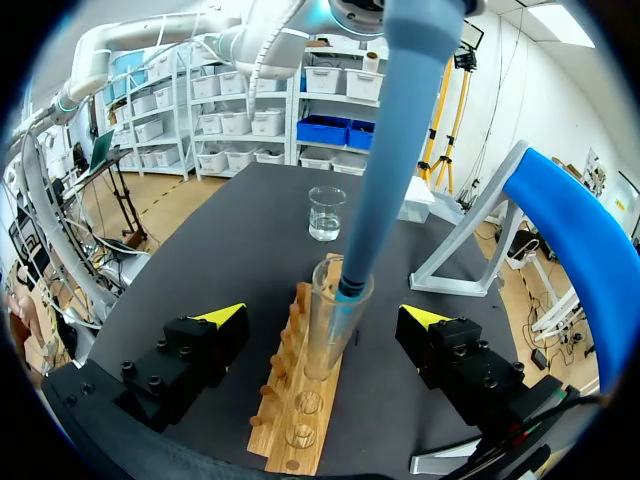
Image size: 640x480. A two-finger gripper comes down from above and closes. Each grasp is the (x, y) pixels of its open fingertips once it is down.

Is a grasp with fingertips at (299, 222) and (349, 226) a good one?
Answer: No

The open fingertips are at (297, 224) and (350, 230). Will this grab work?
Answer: No

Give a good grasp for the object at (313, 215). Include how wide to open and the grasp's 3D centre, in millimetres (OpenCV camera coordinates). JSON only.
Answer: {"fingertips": [[302, 207], [349, 212]], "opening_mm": 84, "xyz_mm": [3, -42, 375]}

